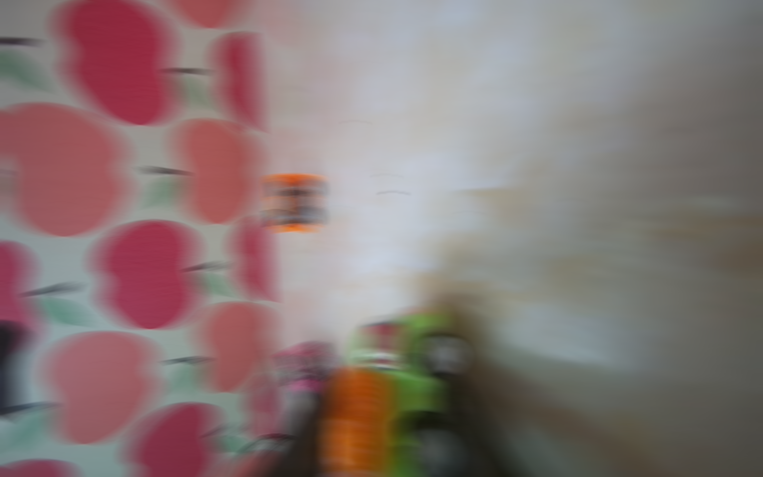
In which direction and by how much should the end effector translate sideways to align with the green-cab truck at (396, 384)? It's 0.2in right.
